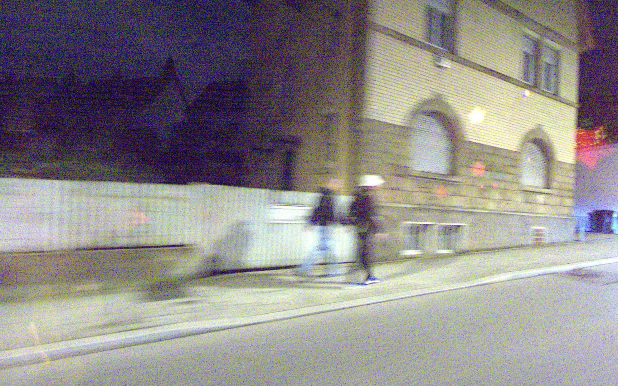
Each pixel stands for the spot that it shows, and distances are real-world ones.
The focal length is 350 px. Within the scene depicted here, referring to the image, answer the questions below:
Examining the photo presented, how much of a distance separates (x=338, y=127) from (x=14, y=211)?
632 cm

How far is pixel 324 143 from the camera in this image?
961cm

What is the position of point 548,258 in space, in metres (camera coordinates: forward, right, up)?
(8.12, 5.62, -1.48)

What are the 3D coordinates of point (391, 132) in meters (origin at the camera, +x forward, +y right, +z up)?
(8.09, 1.89, 1.33)

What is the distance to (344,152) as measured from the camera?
8431 millimetres

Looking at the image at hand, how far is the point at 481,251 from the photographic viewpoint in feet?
29.8

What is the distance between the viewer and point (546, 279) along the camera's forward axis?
6.47 m

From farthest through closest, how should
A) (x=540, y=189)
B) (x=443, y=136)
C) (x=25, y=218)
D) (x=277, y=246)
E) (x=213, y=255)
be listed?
(x=540, y=189) → (x=443, y=136) → (x=277, y=246) → (x=213, y=255) → (x=25, y=218)

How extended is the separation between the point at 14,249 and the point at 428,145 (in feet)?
27.7

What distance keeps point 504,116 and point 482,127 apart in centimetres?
116

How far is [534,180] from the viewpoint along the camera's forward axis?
11540mm

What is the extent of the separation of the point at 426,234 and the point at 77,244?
23.9ft

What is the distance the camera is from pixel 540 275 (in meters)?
6.73

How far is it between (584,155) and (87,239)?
21.9m

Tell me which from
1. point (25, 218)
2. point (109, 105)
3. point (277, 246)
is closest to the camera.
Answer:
point (25, 218)

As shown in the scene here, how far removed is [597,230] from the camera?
15.2m

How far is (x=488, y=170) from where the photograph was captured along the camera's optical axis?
9.94 m

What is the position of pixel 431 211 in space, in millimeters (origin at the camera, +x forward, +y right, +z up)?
(8693, 3043, -445)

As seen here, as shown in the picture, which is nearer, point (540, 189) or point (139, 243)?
point (139, 243)

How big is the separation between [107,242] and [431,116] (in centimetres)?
772

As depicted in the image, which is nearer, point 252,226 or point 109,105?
point 252,226

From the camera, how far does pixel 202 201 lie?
596 centimetres

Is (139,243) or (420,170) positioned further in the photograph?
(420,170)
